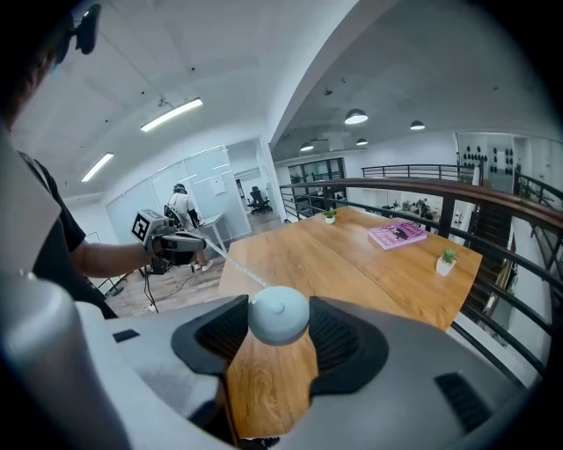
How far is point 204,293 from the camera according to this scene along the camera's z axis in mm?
1694

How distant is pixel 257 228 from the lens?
3.73m

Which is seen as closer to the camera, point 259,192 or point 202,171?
point 202,171

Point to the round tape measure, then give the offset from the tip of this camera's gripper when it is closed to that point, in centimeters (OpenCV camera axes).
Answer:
[278,315], offset (0.5, 1.2, -1.5)

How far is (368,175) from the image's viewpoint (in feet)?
20.93

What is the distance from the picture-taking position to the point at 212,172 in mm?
2862

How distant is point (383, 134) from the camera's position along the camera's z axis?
427.5cm

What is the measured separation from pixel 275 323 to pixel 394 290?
1.345ft

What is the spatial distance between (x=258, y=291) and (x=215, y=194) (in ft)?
10.46

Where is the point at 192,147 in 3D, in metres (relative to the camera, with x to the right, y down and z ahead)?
(-2.134, -2.005, 2.540)

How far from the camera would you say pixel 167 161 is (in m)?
2.49

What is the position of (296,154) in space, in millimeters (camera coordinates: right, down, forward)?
(623, -3204, 5114)

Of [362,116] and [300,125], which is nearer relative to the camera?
[362,116]

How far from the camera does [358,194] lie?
6.32 m

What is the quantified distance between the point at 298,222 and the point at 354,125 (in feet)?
21.87

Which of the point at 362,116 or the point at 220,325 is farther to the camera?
the point at 362,116

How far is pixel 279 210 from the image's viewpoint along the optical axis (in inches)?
140.59

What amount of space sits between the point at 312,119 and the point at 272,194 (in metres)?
3.56
